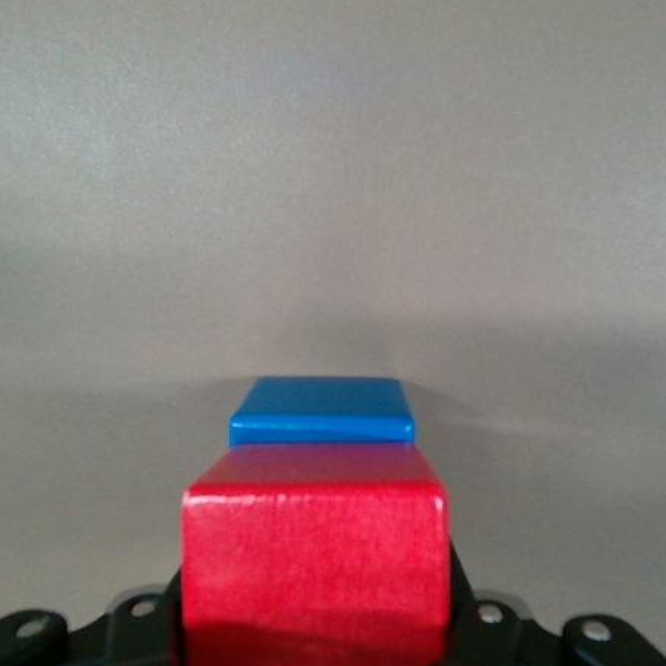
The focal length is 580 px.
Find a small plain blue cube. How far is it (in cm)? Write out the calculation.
Pixel: (288, 408)
Opposite edges: (236, 412), (409, 407)
Span in the image = √((409 − 236)² + (412 − 407)²) = 173 px
Actual span ≈ 4.8 cm
Distance = focal length × actual span / span in the image = 580 × 4.8 / 173 = 16.1 cm
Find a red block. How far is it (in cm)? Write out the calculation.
Pixel: (315, 563)
Opposite edges: (182, 574), (447, 574)
Span in the image = 447 − 182 = 265 px
Actual span ≈ 5.2 cm
Distance = focal length × actual span / span in the image = 580 × 5.2 / 265 = 11.4 cm
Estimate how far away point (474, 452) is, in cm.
20.1
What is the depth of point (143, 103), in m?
0.18
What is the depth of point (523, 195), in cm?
18.8
